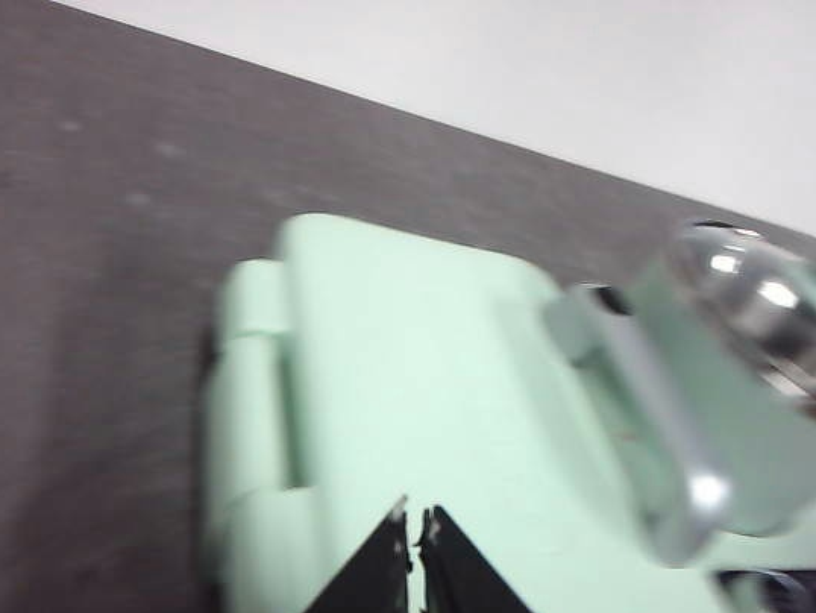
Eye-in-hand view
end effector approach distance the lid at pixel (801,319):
8.8 in.
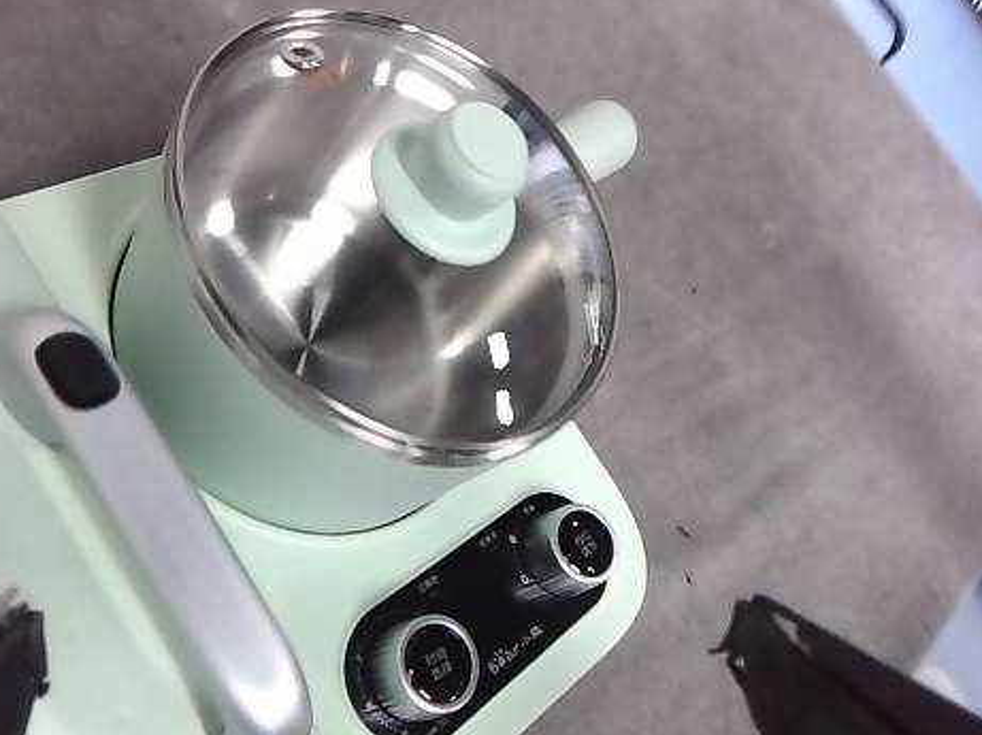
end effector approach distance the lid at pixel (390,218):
6.9 in.
